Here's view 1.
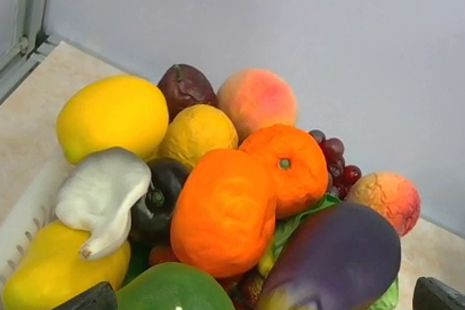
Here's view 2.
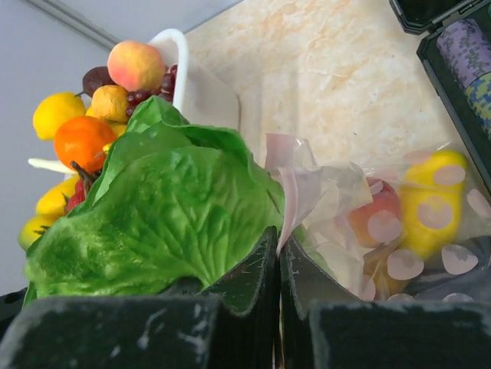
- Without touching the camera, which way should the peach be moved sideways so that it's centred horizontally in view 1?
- Left.
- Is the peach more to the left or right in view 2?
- Left.
